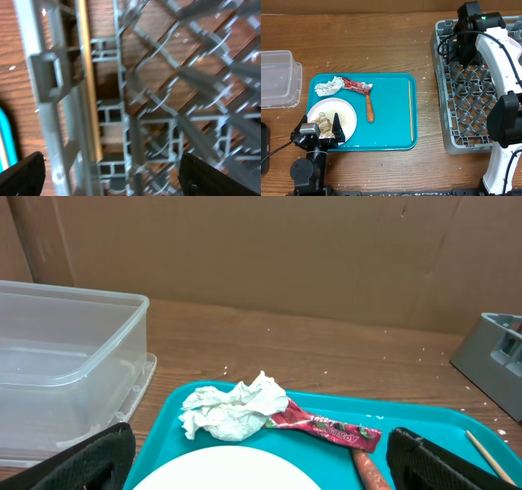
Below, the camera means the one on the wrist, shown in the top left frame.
How far is the chopstick near (88, 81) beyond where the jaws currently end, along the gripper axis? A rough figure will do. Roughly 96 mm
What is the up/down distance the TCP must travel in the tool frame to align with the chopstick near (88, 81)? A rough figure will do. Up by 11 mm
Operator question: is the chopstick near (88, 81) on the right of the gripper? Return a boolean. False
